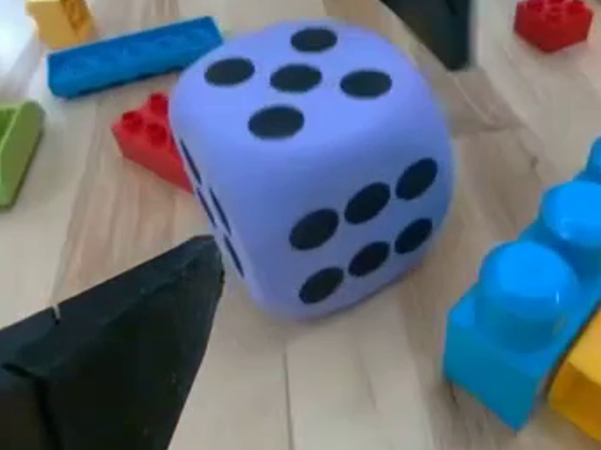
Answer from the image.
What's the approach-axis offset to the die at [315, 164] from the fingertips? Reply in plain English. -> Approx. 2.1 in.
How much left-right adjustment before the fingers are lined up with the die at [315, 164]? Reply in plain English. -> About 1.1 in left.
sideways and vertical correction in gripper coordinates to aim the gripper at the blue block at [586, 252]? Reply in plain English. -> Shift 2.0 in right and 1.1 in down.
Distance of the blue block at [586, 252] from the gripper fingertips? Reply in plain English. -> About 3.2 in straight-line.
